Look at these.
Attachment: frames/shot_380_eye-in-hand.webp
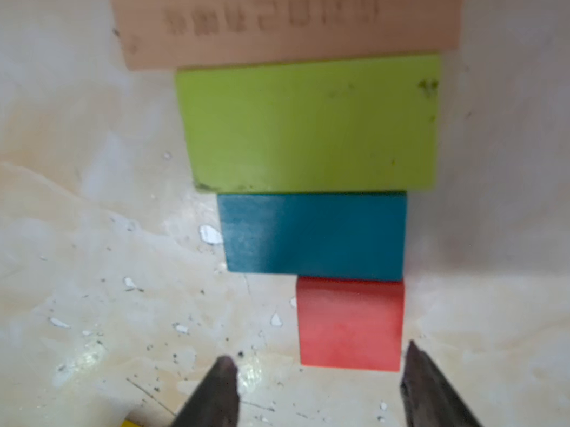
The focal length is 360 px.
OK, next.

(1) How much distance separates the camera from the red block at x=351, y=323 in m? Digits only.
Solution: 0.106
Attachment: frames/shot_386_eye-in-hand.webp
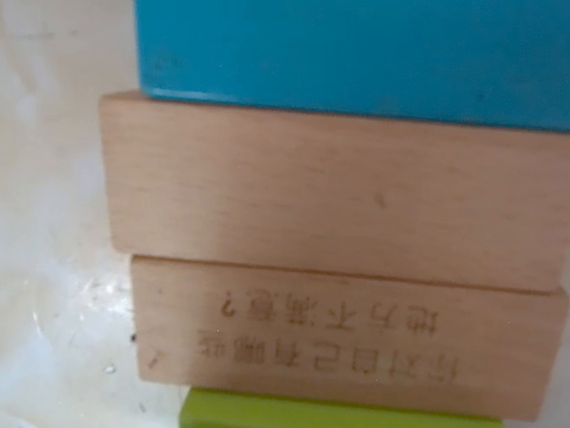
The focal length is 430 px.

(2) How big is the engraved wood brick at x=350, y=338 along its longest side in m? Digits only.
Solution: 0.074
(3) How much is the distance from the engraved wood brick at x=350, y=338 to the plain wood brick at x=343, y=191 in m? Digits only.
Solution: 0.024
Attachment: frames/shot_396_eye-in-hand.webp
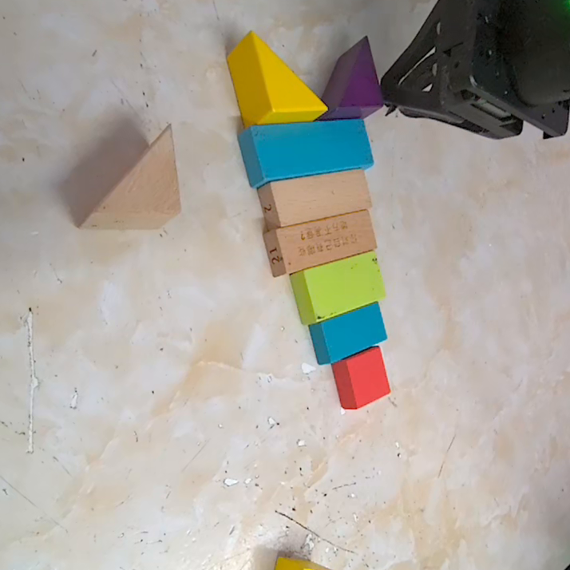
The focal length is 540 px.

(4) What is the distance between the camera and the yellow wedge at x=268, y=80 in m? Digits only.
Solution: 0.287
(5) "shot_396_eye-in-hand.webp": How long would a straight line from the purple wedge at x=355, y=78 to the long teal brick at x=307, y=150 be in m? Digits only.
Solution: 0.055
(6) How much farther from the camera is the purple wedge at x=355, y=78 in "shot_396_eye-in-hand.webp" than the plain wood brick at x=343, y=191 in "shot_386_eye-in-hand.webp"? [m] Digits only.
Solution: 0.260
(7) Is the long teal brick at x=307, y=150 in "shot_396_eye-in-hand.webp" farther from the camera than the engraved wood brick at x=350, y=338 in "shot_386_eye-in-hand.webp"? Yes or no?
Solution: yes
